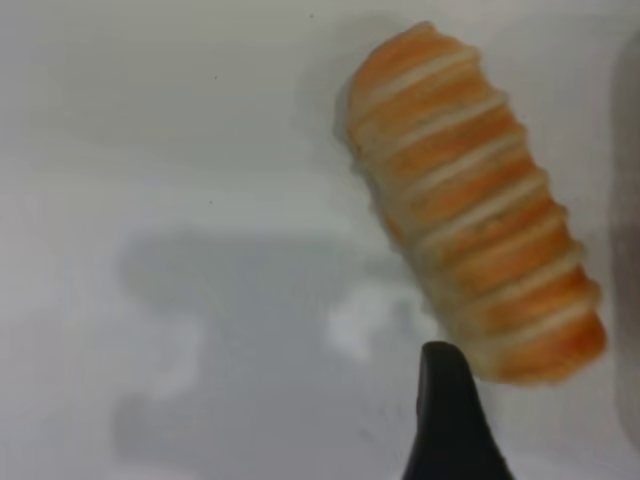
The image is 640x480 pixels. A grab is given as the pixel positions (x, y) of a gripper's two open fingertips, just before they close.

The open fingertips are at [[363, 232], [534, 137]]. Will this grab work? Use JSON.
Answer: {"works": true}

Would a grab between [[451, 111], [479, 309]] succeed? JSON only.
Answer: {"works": false, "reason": "too_narrow"}

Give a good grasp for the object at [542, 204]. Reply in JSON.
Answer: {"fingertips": [[376, 266], [545, 162]]}

